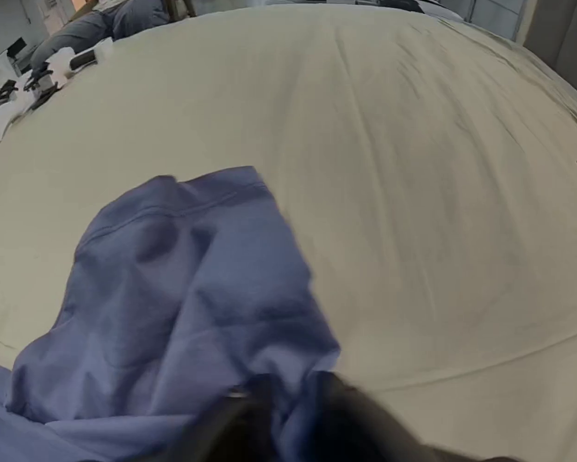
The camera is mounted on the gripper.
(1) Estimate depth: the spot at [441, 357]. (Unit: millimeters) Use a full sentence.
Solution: The estimated depth of the spot at [441, 357] from the camera is 98 millimeters.
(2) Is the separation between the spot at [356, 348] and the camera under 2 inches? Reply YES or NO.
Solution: NO.
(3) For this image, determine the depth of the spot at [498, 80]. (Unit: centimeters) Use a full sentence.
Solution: The distance from the camera to the spot at [498, 80] is 25.3 centimeters.
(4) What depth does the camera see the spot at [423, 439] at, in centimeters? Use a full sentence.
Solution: The distance from the camera to the spot at [423, 439] is 7.9 centimeters.
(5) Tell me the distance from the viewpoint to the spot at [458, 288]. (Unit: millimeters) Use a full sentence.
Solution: The range from the camera to the spot at [458, 288] is 115 millimeters.
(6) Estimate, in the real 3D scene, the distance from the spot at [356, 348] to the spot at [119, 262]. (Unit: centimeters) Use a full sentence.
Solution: The distance separating the spot at [356, 348] and the spot at [119, 262] is roughly 14.0 centimeters.
